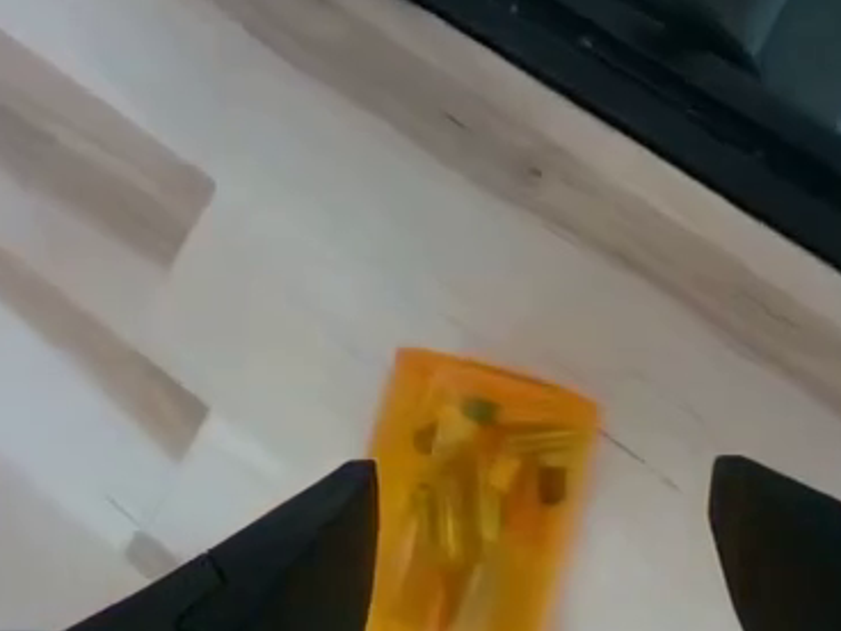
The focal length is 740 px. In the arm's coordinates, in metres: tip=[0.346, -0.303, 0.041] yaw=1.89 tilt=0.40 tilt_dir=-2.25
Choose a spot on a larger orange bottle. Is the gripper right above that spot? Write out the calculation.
Larger orange bottle: pixel (465, 545)
Where the gripper would land: (569, 459)
Gap right in the picture: about -0.019 m
Gap up in the picture: about -0.017 m
Picture right, in the arm's axes = (cos(yaw), sin(yaw)) = (cos(1.89), sin(1.89)) = (-0.314, 0.949)
Picture up, in the arm's axes = (-sin(yaw), cos(yaw)) = (-0.949, -0.314)
Move = gap right * picture right + gap up * picture up = -0.019 * (-0.314, 0.949) + (-0.017) * (-0.949, -0.314) = (0.022, -0.013) m
New position = tip + move = (0.346, -0.303) + (0.022, -0.013) = (0.368, -0.316) m
Distance to move = sqrt(0.022^2 + (-0.013)^2) = 0.026 m
Lined up (within 0.02 m)? 0.026 >= 0.02, so no
